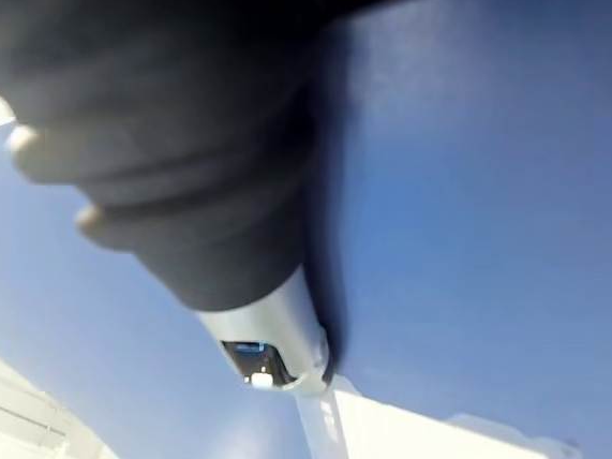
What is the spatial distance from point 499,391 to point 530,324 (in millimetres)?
23

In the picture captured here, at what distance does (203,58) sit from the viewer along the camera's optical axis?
0.048m

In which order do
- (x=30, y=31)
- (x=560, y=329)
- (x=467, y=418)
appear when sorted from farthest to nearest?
(x=467, y=418), (x=560, y=329), (x=30, y=31)

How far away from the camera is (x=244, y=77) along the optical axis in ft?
0.168

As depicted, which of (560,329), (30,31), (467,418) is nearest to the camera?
(30,31)

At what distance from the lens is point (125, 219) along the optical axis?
0.057m

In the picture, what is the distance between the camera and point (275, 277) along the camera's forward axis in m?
0.067

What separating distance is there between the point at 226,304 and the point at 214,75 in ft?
0.139

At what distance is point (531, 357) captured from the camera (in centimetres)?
7.1

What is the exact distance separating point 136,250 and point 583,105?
0.075 m

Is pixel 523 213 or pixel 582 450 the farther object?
pixel 582 450

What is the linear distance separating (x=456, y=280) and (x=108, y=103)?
7.0cm

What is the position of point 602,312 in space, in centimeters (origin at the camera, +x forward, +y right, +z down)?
(5.9, 5.5, 1.6)

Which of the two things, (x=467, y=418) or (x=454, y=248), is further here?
(x=467, y=418)

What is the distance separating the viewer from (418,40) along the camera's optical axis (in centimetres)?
5.0

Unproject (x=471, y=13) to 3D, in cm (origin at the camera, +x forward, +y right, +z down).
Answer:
(4.7, 2.3, -3.0)

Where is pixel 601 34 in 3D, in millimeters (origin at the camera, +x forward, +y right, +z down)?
(43, 39, -26)

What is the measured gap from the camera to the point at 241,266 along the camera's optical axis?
6.4 cm

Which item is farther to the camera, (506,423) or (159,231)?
(506,423)

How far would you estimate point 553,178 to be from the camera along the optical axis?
0.173 feet

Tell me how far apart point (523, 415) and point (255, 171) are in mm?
88

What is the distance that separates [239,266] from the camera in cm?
6.4

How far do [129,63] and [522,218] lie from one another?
0.067 metres
